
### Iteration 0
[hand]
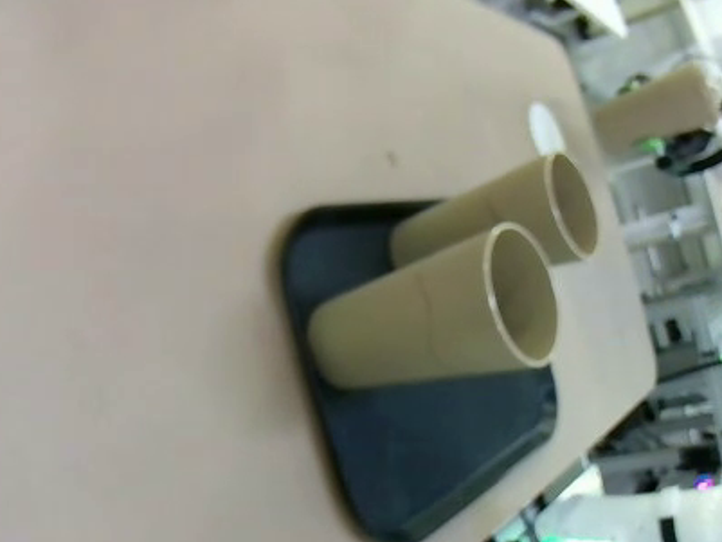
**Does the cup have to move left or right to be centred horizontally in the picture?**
left

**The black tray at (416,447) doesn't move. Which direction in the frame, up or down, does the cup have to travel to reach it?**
down

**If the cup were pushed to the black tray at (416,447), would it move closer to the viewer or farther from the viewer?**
farther


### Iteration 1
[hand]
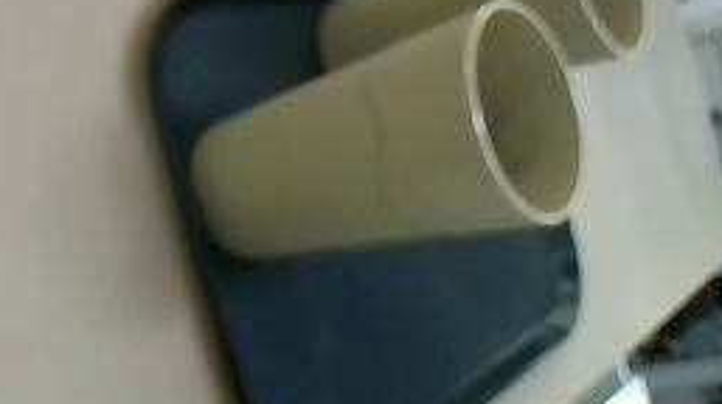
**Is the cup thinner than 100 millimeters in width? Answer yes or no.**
yes

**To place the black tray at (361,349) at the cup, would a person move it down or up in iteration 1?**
up

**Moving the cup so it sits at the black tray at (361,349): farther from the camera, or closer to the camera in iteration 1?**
farther

